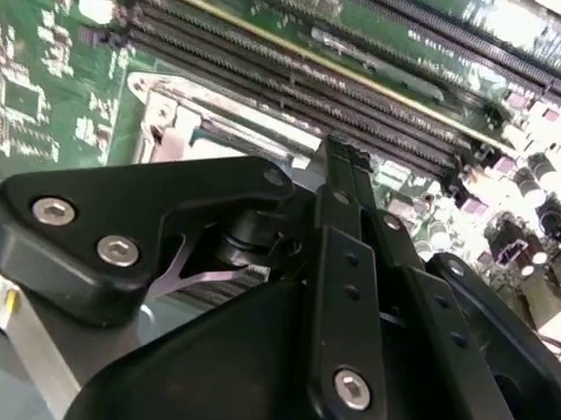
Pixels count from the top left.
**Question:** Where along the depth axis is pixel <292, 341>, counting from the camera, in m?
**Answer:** 0.076 m

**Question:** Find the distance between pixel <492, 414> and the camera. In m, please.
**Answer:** 0.068 m

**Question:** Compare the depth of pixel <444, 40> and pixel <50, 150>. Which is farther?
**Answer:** Pixel <50, 150>

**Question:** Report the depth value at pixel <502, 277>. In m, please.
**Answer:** 0.211 m

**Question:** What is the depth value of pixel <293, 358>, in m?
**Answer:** 0.072 m

